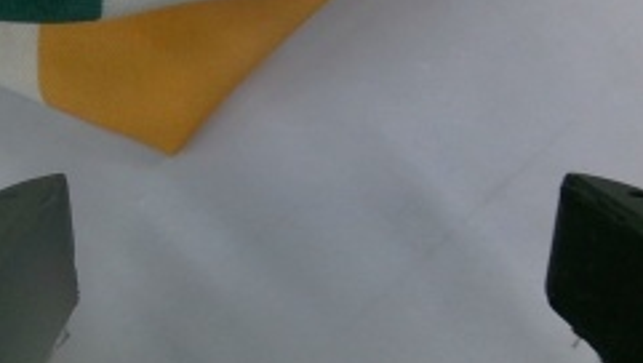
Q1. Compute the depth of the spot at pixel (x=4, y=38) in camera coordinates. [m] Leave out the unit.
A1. 0.130

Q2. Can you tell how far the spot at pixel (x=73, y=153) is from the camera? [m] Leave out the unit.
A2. 0.163

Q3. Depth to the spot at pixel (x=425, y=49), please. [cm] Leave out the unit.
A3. 16.3

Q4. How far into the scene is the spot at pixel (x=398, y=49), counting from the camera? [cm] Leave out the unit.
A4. 16.3

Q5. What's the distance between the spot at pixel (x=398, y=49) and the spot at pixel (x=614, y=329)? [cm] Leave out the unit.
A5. 9.7

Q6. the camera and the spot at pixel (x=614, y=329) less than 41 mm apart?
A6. No

